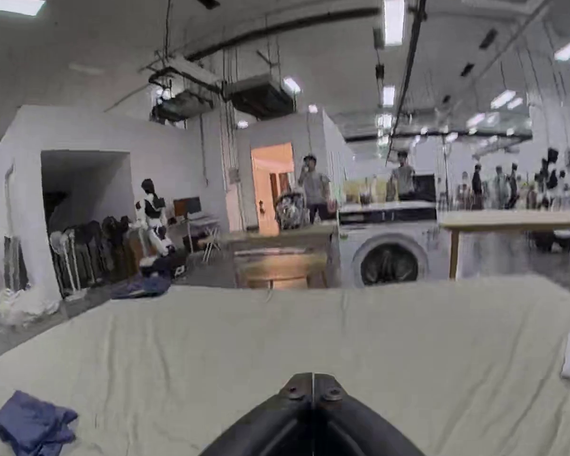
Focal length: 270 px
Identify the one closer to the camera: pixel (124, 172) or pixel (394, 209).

pixel (394, 209)

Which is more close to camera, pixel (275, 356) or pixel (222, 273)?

pixel (275, 356)

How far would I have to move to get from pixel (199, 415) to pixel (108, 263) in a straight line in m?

5.47

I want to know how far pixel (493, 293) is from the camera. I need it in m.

0.73

